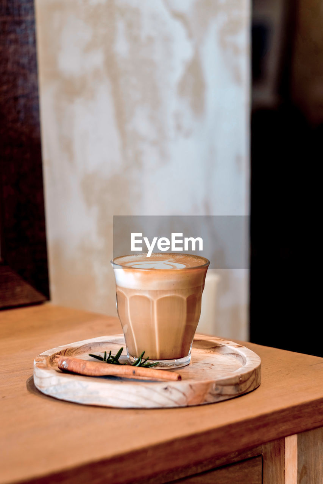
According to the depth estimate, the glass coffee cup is 70 centimeters from the camera.
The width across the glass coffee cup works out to 7 centimeters.
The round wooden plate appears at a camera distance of 63 centimeters.
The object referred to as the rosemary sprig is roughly 6 centimeters long.
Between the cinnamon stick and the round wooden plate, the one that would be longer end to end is the round wooden plate.
